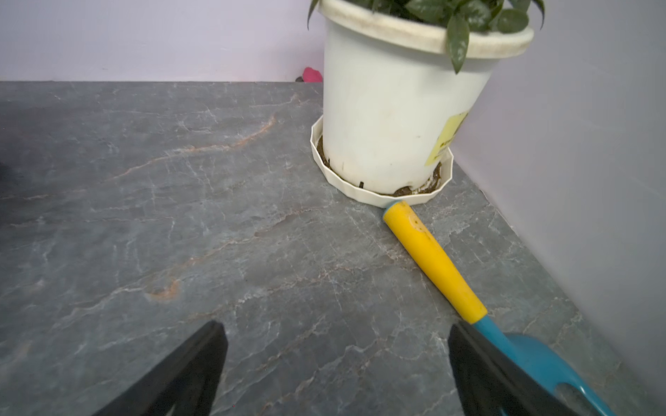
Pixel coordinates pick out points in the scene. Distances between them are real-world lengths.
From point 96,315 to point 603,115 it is 17 inches.
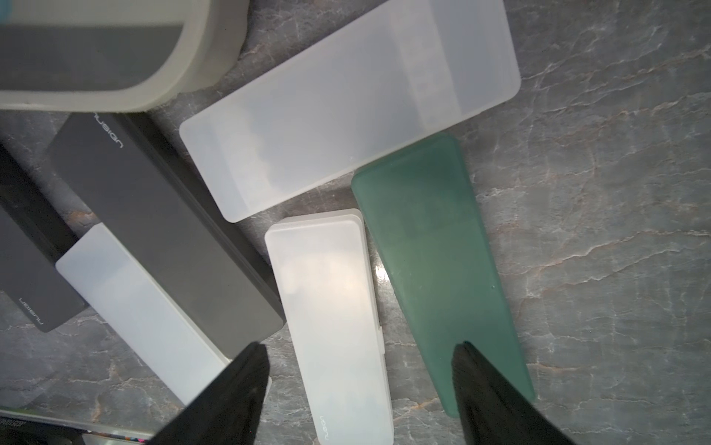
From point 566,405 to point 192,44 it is 14 inches.
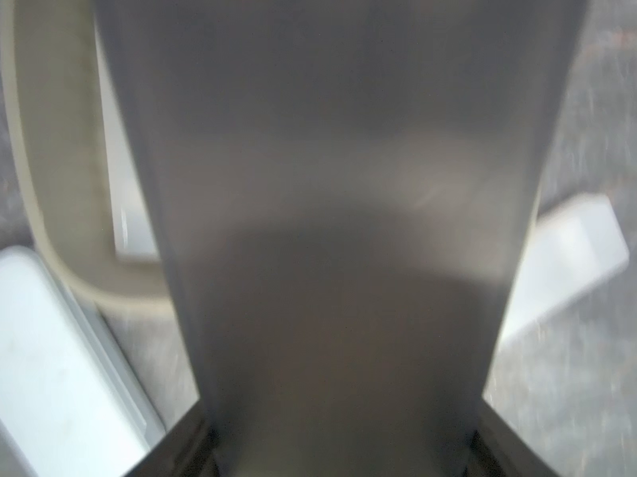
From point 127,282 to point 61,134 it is 4 inches.
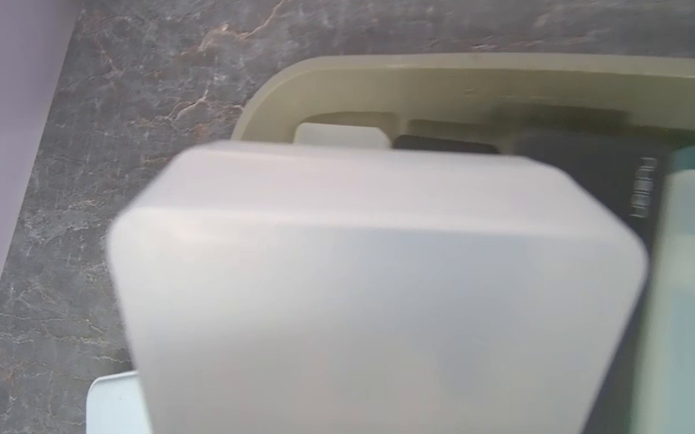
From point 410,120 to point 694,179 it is 6 inches.
